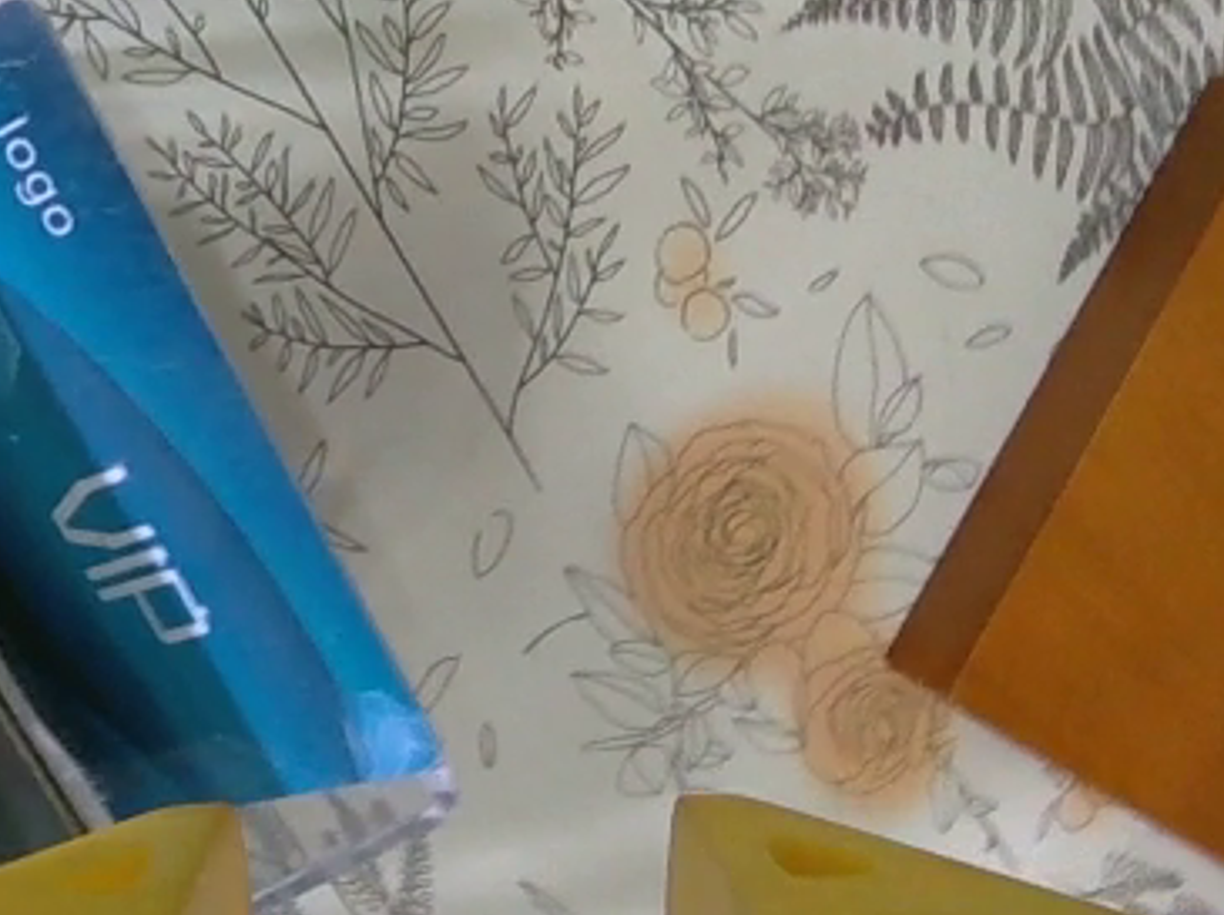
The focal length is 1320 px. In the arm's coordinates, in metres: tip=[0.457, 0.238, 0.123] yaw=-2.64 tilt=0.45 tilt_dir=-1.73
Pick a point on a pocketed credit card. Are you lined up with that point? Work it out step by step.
Pocketed credit card: at (8, 330)
Where the gripper would land: (339, 685)
Offset right in the picture ≈ -0.030 m
Offset up in the picture ≈ 0.036 m
Picture right, in the arm's axes = (cos(yaw), sin(yaw)) = (cos(-2.64), sin(-2.64)) = (-0.877, -0.481)
Picture up, in the arm's axes = (-sin(yaw), cos(yaw)) = (0.481, -0.877)
Move = offset right × picture right + offset up × picture up = -0.030 × (-0.877, -0.481) + 0.036 × (0.481, -0.877) = (0.044, -0.017) m
Target = tip + move = (0.457, 0.238) + (0.044, -0.017) = (0.501, 0.221) m
Distance to move = √(0.044² + (-0.017)²) = 0.047 m
Lined up (within 0.02 m)? 0.047 ≥ 0.02, so no
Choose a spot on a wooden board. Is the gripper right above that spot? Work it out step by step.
Wooden board: at (1222, 584)
Where the gripper would land: (339, 685)
Offset right in the picture ≈ 0.162 m
Offset up in the picture ≈ -0.015 m (as if seen from straight overhead; perspective puts the point's pixel above the landing spot)
Picture right, in the arm's axes = (cos(yaw), sin(yaw)) = (cos(-2.64), sin(-2.64)) = (-0.877, -0.481)
Picture up, in the arm's axes = (-sin(yaw), cos(yaw)) = (0.481, -0.877)
Move = offset right × picture right + offset up × picture up = 0.162 × (-0.877, -0.481) + (-0.015) × (0.481, -0.877) = (-0.149, -0.065) m
Target = tip + move = (0.457, 0.238) + (-0.149, -0.065) = (0.308, 0.173) m
Distance to move = √((-0.149)² + (-0.065)²) = 0.163 m
Lined up (within 0.02 m)? 0.163 ≥ 0.02, so no
